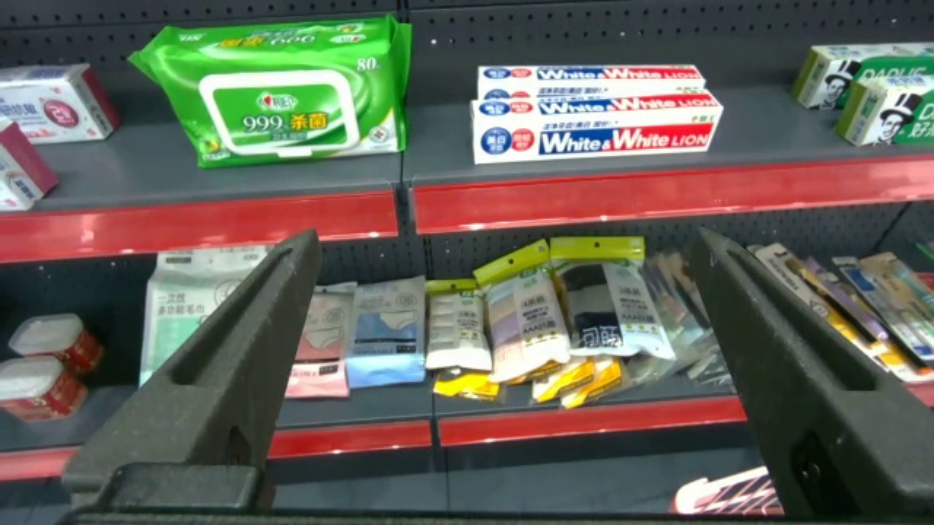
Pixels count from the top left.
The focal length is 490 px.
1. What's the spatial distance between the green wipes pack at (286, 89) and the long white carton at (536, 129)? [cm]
Just about 19.4 cm.
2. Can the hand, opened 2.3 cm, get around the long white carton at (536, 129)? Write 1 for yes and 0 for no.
0
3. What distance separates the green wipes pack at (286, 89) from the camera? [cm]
About 36.5 cm.
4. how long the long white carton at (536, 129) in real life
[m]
Roughly 0.199 m.
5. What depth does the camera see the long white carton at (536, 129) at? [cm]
Around 38.5 cm.
